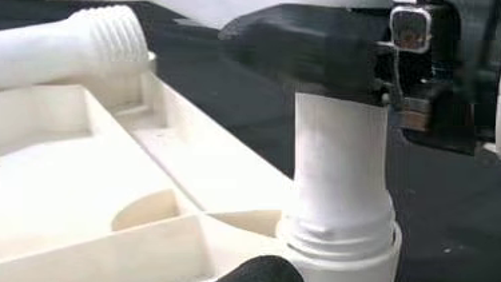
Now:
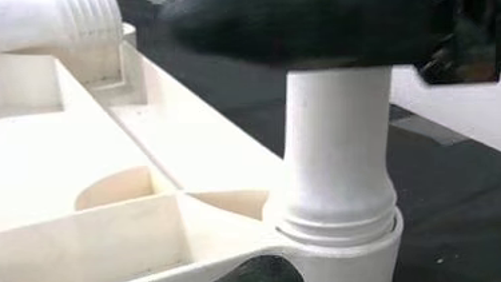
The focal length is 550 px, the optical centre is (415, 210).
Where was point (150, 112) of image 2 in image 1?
[170, 135]
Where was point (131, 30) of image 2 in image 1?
[153, 57]
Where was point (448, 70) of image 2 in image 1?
moved
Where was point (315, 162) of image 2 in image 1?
[321, 184]
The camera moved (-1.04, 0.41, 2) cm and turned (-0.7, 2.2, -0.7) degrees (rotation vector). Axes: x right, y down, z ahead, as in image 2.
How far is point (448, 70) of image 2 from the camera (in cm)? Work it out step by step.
Match in image 1: it moved, so can't triangulate
Depth by eye ≈ 16.4 cm
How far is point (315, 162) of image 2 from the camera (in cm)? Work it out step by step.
Match in image 1: (321, 184)
Lens distortion: small
With the camera's turn undone = (321, 184) rotated by (0.7, -2.2, 0.7) degrees = (299, 176)
Parallax in x = 299 - 315 = -16 px
Pixels from centre = 299 - 415 = -116 px
Depth = (focal length · move right - pixels from centre · move ahead) / parallax = (550 · (-1.04) - (-116) · 2) / (-16) = (-572 - (-232)) / (-16) = -340 / (-16) = 21.2 cm
